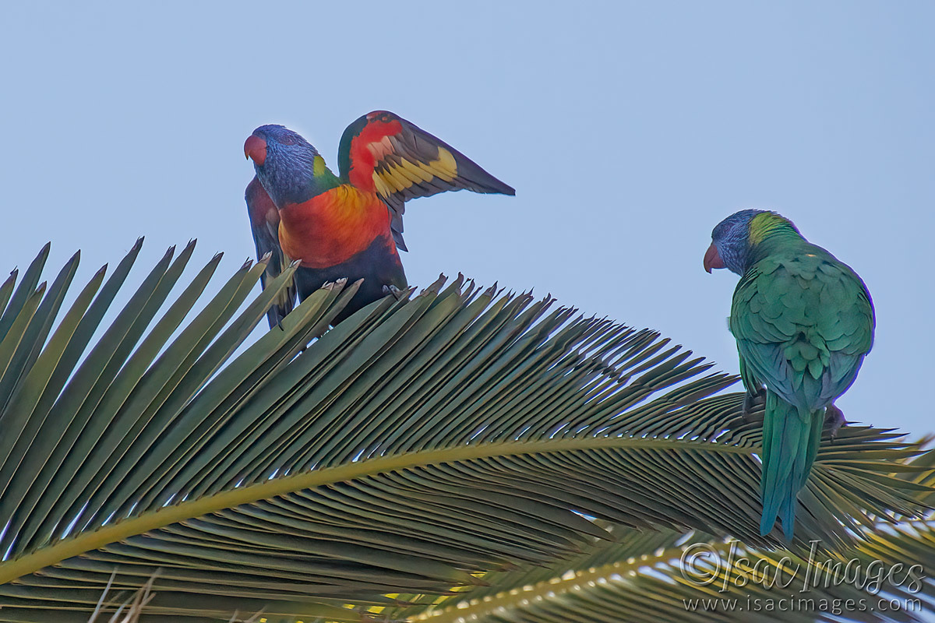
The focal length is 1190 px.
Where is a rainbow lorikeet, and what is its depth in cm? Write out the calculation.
Position in the image: (791, 342)
Opposite edges: (780, 216), (791, 538)
Apparent span = √((791 - 780)² + (538 - 216)²) = 322 px
Actual span ≈ 25.0 cm
Depth = focal length × actual span / apparent span = 1190 × 25.0 / 322 = 92.4 cm
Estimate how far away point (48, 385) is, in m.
0.822
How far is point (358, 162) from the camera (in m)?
1.150
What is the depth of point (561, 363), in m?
0.999
